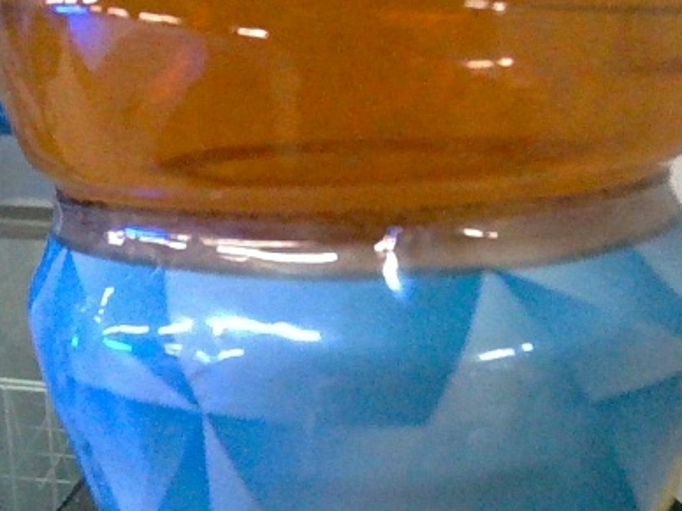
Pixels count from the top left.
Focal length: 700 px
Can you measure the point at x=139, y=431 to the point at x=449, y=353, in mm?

roughly 29 millimetres

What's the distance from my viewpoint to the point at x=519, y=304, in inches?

Approximately 4.1 inches.

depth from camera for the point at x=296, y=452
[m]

0.060 metres from the camera.

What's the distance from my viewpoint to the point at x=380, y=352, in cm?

About 6.4 centimetres.

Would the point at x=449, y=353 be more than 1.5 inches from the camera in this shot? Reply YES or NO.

YES

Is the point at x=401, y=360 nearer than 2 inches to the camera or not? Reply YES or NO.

NO

